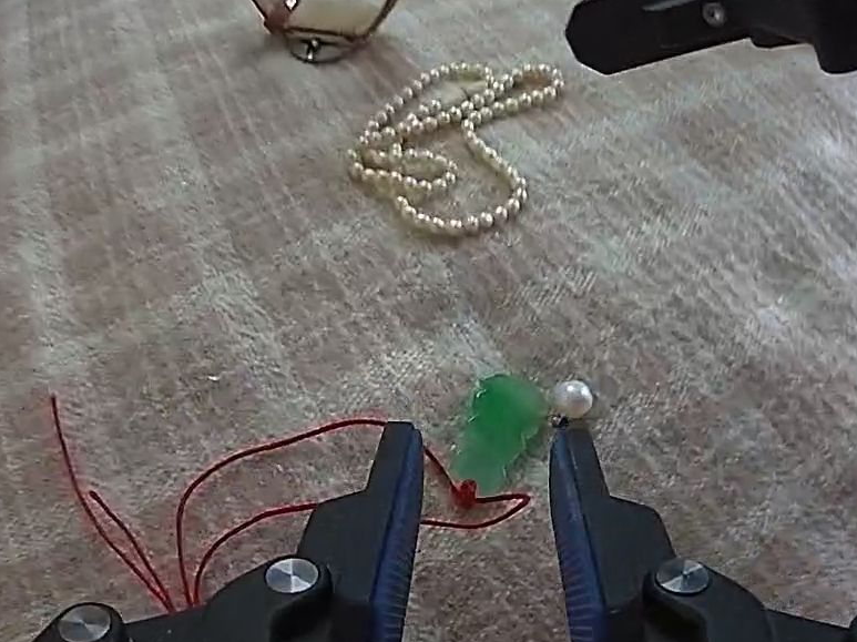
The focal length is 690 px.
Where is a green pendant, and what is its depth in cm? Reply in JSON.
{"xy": [504, 416], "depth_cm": 15.5}
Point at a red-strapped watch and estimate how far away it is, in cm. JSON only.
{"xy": [319, 26], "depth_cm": 22.5}
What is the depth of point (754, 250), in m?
0.192
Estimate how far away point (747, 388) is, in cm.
16.5
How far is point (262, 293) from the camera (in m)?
0.168
